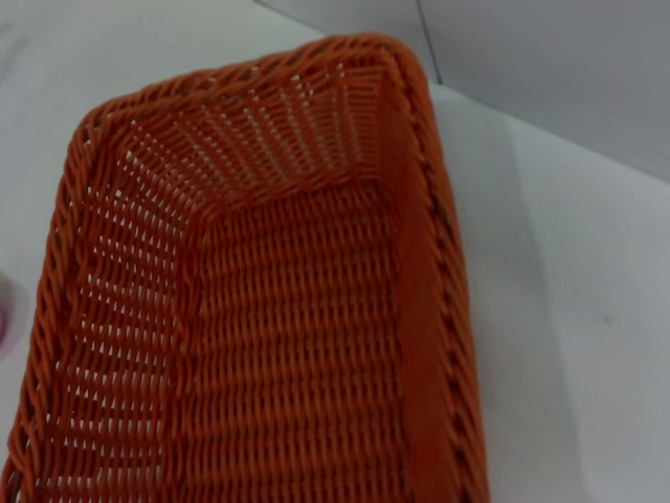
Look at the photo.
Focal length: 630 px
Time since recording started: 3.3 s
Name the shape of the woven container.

Roughly rectangular, with rounded corners

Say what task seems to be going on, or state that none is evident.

No clear task is evident

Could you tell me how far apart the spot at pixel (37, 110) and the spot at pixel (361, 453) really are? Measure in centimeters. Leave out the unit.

39.0

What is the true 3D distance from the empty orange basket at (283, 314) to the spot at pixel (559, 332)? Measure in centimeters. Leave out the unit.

15.8

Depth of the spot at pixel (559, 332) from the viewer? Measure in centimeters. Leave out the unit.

33.4

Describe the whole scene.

An empty reddish-orange woven basket sits on a white surface, seen from above. Plain pale panels with a dark seam between them stand behind it, and part of a small pinkish object shows at the left edge.

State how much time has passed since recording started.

3.3 s

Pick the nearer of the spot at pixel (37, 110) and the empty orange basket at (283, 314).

empty orange basket at (283, 314)

